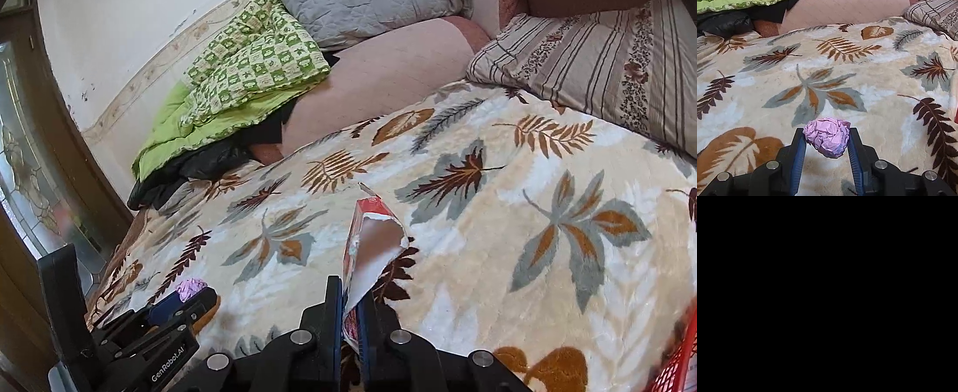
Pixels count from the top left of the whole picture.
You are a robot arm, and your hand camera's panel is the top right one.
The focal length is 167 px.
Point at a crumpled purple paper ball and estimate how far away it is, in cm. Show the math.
Location: (827, 136)
Endpoints: (821, 154), (829, 117)
Size in the image = sqrt((829 - 821)^2 + (154 - 117)^2) = 38 px
Actual size: about 2.6 cm
Depth = focal length * actual size / size in the image = 167 * 2.6 / 38 = 11.4 cm
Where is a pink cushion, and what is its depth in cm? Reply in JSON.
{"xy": [844, 4], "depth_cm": 59.0}
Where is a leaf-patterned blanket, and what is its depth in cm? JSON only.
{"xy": [747, 93], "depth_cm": 26.7}
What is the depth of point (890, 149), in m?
0.173
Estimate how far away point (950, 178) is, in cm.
12.6
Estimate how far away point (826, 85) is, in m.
0.280
